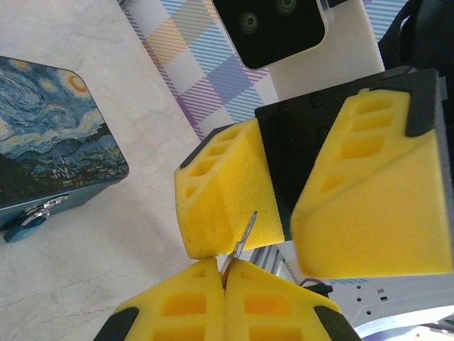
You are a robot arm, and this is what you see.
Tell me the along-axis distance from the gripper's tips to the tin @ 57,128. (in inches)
It's 6.6 inches.
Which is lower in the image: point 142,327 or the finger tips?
Point 142,327 is lower in the image.
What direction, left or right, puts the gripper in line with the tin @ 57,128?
Left!
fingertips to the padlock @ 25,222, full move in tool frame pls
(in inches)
Move 6.4 inches left, 2.5 inches down and 4.6 inches forward.
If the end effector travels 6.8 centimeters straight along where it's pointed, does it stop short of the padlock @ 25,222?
Yes.
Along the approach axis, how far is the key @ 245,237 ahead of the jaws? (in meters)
0.013 meters ahead.
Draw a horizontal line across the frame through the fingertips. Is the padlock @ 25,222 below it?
No.
